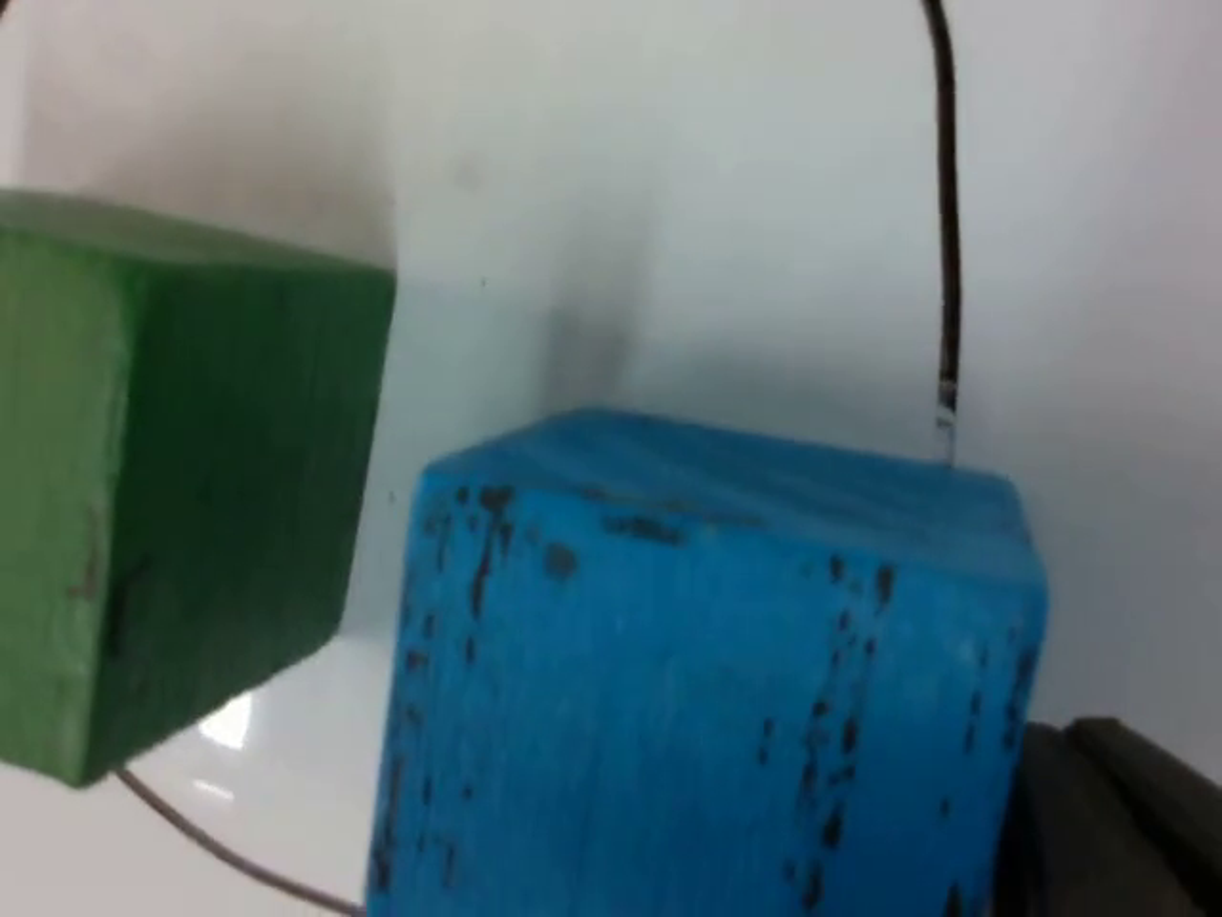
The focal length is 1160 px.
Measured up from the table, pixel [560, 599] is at 0.05 m.
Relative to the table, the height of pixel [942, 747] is 0.05 m.
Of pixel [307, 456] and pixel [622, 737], pixel [622, 737] is higher.
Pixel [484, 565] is 0.05 m above the table.
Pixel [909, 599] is 0.05 m above the table.
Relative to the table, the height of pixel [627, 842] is 0.05 m.
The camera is 0.14 m above the table.
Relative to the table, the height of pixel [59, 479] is 0.05 m.
